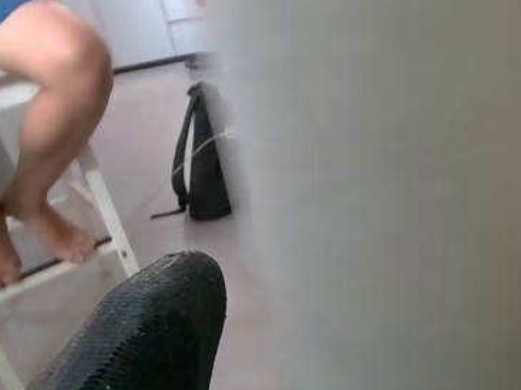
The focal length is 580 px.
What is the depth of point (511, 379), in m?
0.076
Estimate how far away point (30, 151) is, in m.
1.018
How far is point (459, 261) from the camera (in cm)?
6.8
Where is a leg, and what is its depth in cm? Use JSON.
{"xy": [73, 67], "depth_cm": 95.7}
